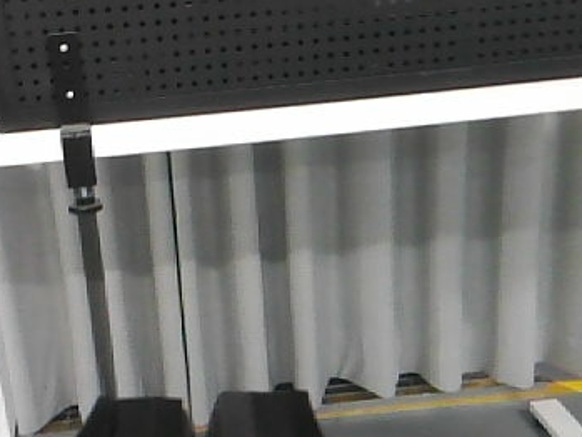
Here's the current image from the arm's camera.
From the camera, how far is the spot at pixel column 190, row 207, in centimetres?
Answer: 157.5 cm
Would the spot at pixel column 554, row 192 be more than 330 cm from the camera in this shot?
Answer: no
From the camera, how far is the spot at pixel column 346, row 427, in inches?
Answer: 69.6 in
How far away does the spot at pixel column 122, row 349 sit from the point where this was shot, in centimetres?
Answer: 161.9 cm
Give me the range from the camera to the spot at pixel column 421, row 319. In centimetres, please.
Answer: 182.9 cm
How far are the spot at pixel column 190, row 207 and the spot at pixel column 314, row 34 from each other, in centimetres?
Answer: 77.4 cm
